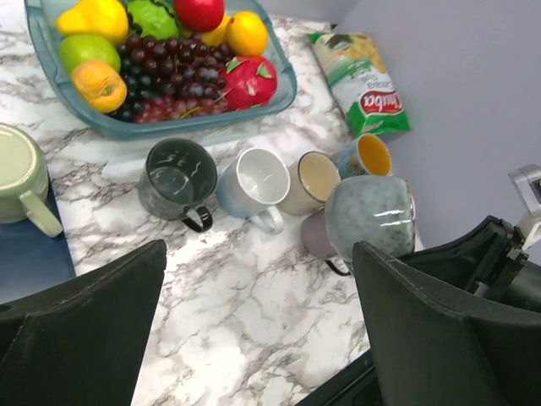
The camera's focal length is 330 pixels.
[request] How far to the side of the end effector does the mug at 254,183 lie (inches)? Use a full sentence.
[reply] Lining my fingers up with the mug at 254,183 takes a sideways move of 0.9 inches to the left.
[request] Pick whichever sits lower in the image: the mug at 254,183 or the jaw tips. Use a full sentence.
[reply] The jaw tips are lower in the image.
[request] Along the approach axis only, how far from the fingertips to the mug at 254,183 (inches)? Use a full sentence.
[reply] For the fingertips to be even with the mug at 254,183, the arm must advance 11.6 inches.
